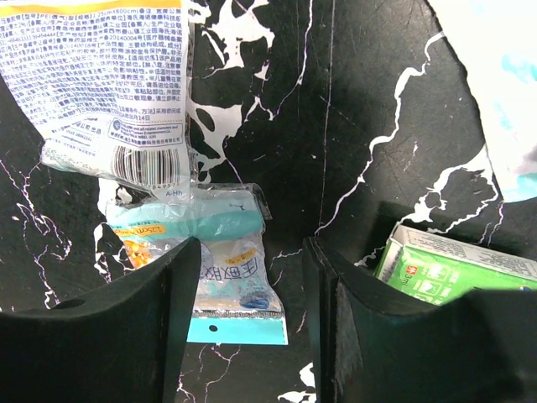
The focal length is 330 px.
I need to know which of the teal-edged packet and the printed white pack is closer to the gripper fingertips.
teal-edged packet

Please find the distance between the green box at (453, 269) and the gripper's fingertips. Measure in mm.
82

